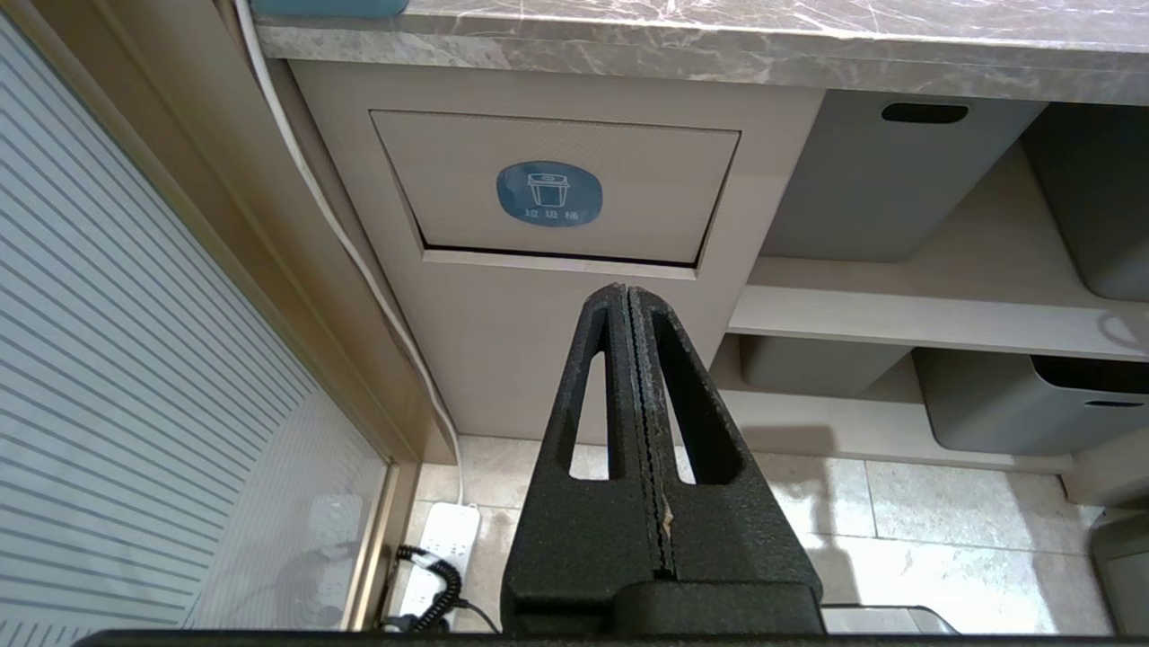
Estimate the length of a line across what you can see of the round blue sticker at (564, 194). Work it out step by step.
True size ≈ 9.9 cm
Endpoints: (497, 194), (601, 194)
Size in the image = 601 − 497 = 104 px
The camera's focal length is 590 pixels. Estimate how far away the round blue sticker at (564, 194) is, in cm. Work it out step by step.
Depth = focal length × true size ÷ size in the image = 590 × 9.9 ÷ 104 = 56.2 cm
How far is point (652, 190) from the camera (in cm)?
54.5
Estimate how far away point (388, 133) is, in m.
0.499
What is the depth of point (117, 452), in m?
0.435
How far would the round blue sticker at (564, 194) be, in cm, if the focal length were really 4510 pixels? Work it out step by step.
Depth = focal length × true size ÷ size in the image = 4510 × 9.9 ÷ 104 = 429.3 cm
